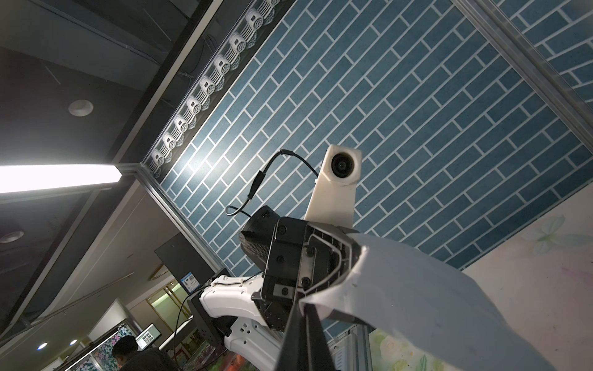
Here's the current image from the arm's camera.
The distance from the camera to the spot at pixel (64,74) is 157.2 cm.
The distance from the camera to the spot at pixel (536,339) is 33.6 cm.
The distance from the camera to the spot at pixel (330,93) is 61.2 cm.
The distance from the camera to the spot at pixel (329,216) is 20.2 cm.
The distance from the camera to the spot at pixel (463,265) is 60.2 cm.
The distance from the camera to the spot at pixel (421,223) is 61.3 cm.
